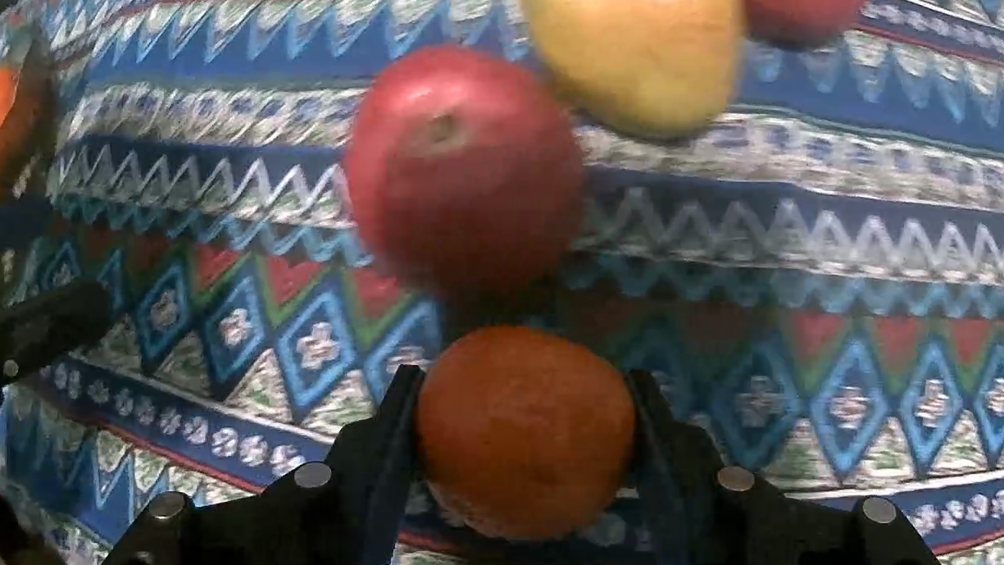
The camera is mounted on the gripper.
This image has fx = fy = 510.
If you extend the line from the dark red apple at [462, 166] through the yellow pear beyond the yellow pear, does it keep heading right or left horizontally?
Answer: Right.
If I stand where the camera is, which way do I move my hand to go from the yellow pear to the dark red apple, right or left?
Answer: Left.
